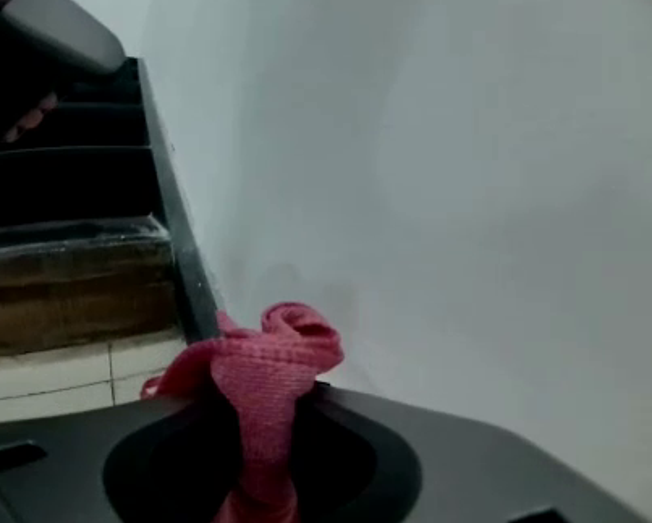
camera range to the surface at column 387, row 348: 14 centimeters.
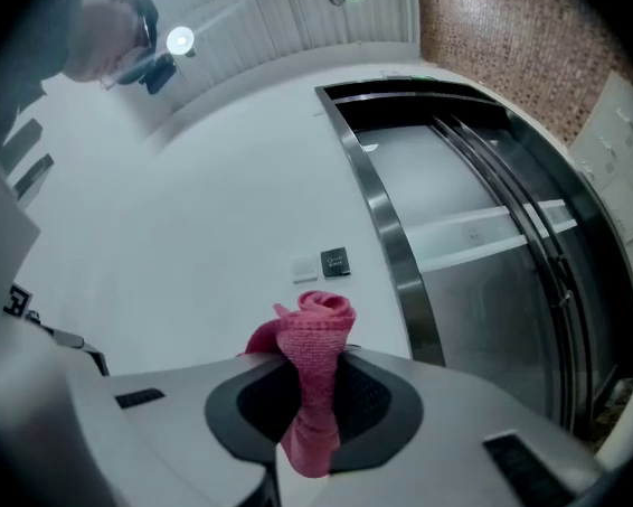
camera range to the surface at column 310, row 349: 8 centimeters.
